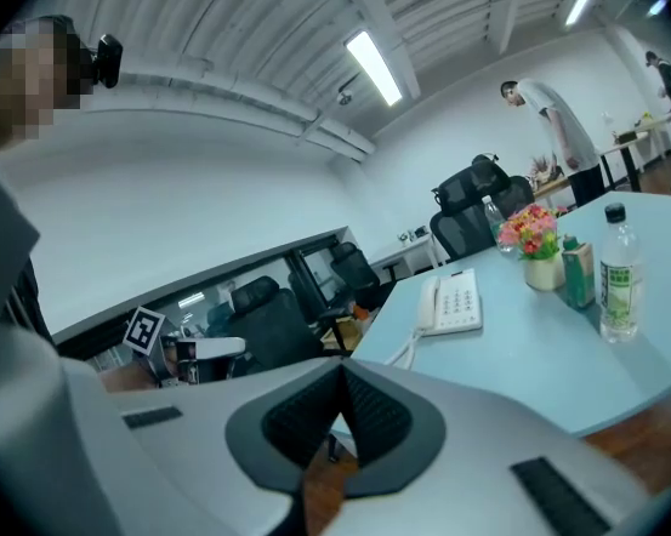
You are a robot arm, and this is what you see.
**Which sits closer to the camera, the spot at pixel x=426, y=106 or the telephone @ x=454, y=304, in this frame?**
That's the telephone @ x=454, y=304.

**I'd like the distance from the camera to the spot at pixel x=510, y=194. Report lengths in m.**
It's 0.551 m away.

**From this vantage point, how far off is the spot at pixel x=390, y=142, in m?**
It's about 2.498 m away.

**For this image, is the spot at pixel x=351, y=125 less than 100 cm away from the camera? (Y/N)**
N

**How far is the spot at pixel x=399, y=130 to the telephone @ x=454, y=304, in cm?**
That's roughly 305.9 cm.

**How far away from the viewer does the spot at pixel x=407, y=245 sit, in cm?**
About 201.0 cm from the camera.

